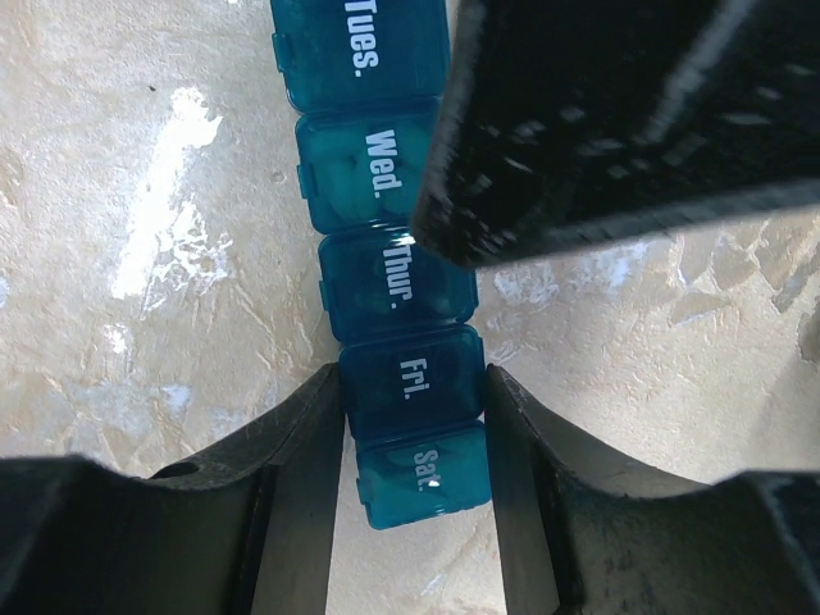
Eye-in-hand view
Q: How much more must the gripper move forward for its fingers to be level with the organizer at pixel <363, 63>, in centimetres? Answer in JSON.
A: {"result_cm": 3.7}
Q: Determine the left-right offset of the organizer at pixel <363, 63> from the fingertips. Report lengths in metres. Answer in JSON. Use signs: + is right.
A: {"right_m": -0.012}
